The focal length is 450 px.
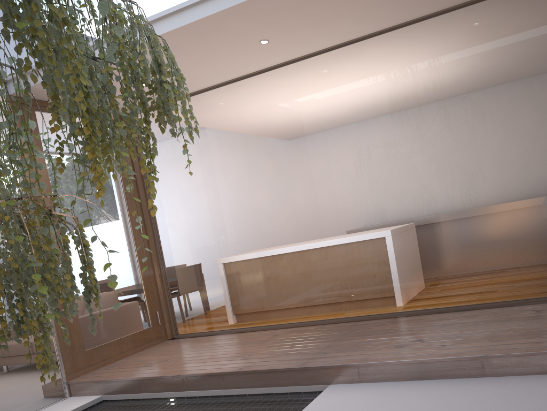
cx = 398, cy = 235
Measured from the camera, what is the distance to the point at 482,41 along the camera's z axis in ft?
11.7

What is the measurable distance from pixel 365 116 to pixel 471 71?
0.97 metres

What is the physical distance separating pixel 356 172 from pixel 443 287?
1287 millimetres

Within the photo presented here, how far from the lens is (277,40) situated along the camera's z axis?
3641mm

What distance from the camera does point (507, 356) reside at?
8.58 ft

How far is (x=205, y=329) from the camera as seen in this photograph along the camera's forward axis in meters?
4.77

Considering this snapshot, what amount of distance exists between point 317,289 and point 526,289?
1.93m

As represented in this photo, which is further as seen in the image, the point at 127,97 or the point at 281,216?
the point at 281,216

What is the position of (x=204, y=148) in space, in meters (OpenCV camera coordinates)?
(-1.98, -0.88, 4.52)

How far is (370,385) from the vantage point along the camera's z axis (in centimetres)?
288

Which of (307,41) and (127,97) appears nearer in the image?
(127,97)

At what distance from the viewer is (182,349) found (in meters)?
4.30

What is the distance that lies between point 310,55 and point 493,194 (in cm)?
208

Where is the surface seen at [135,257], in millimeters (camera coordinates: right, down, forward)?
(-2732, 225, 4655)

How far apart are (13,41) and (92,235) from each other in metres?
1.75

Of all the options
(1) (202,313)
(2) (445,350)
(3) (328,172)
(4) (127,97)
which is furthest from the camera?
(1) (202,313)

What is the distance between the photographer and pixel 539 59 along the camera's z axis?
344cm

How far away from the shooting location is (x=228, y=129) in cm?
441

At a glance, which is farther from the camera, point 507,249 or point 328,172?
point 328,172

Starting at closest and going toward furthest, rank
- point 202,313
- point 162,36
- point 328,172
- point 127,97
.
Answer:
1. point 127,97
2. point 162,36
3. point 328,172
4. point 202,313

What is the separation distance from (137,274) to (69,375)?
1.12 m

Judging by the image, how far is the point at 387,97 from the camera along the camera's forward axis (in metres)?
3.86

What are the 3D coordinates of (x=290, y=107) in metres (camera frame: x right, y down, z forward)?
(-1.03, -1.19, 4.16)
